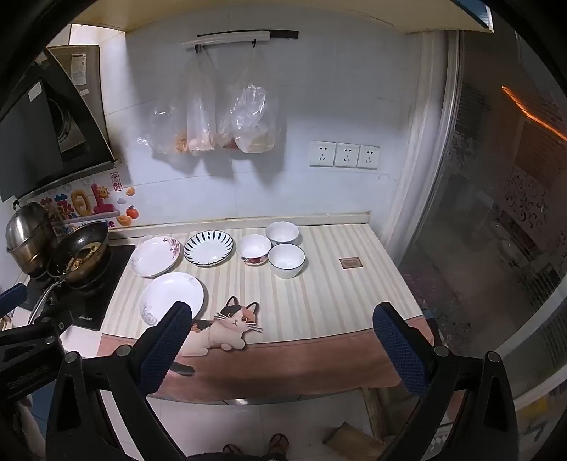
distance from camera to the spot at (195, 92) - 46.6 cm
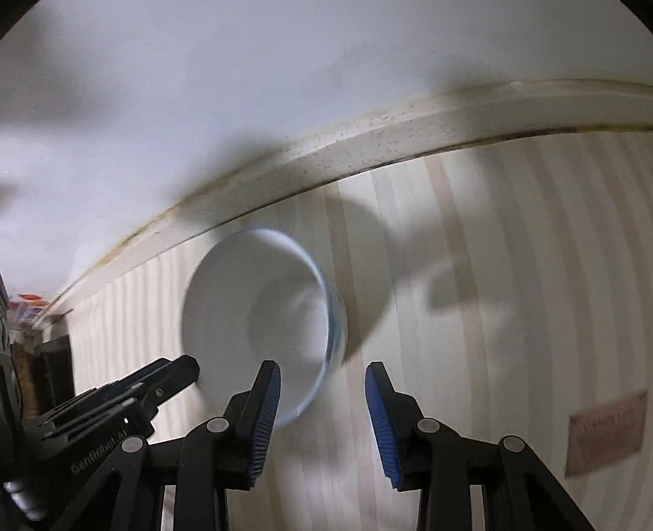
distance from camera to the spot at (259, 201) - 25.1 cm
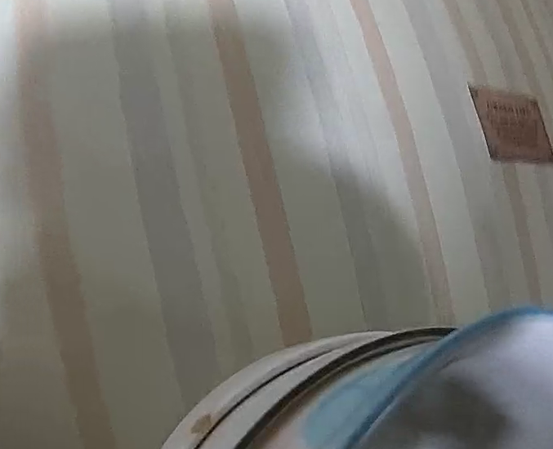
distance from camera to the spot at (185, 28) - 21.4 cm
